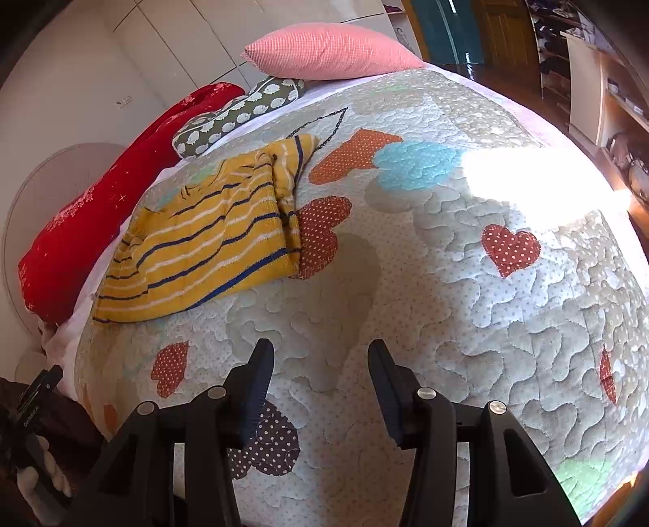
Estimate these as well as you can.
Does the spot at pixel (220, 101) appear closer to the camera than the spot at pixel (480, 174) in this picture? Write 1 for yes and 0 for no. 0
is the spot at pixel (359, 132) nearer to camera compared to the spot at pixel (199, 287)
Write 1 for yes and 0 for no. 0
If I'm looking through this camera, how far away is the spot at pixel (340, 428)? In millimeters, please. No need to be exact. About 118 mm
